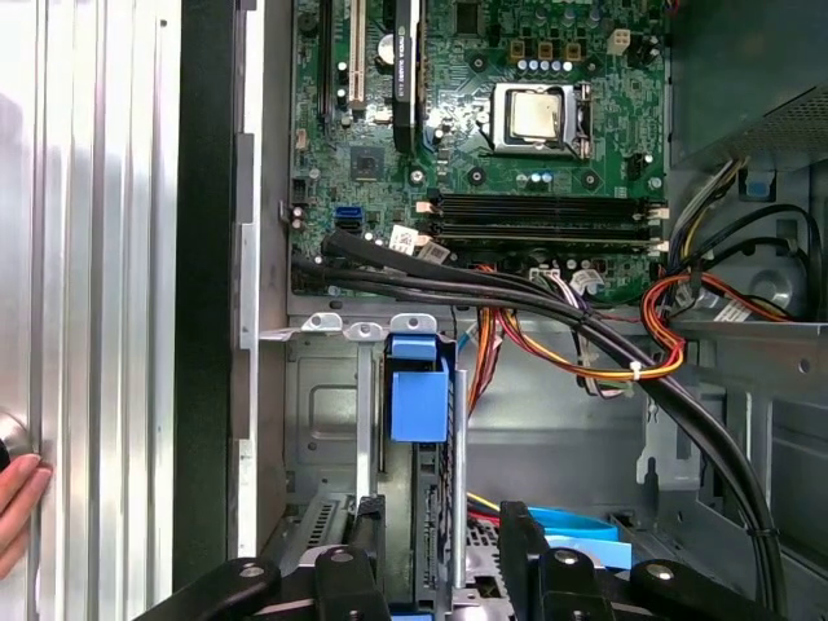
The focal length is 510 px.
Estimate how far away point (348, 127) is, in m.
0.329
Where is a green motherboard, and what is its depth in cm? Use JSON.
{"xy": [564, 76], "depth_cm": 33.2}
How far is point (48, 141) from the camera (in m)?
0.343
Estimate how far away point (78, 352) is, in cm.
34.4
